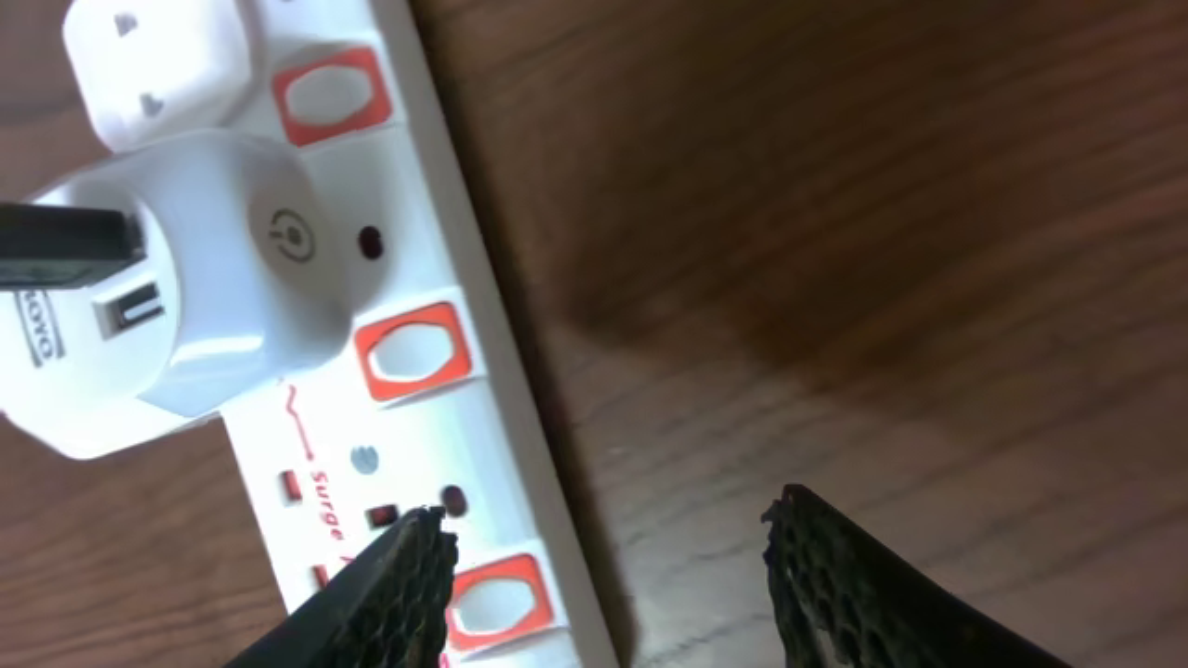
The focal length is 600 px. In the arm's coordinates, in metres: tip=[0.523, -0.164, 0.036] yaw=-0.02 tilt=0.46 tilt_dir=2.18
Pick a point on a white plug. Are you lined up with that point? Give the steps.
White plug: at (219, 316)
Going straight down, the gripper lands at: (641, 475)
Gap right in the image ≈ -0.057 m
Gap up in the image ≈ 0.037 m
Image right, in the arm's axes = (cos(yaw), sin(yaw)) = (cos(-0.02), sin(-0.02)) = (1.000, -0.020)
Image up, in the arm's axes = (-sin(yaw), cos(yaw)) = (0.020, 1.000)
Move = gap right × image right + gap up × image up = -0.057 × (1.000, -0.020) + 0.037 × (0.020, 1.000) = (-0.056, 0.038) m
New position = tip + move = (0.523, -0.164) + (-0.056, 0.038) = (0.467, -0.126) m
Distance to move = √((-0.056)² + 0.038²) = 0.068 m
Lined up (within 0.02 m)? 0.068 ≥ 0.02, so no
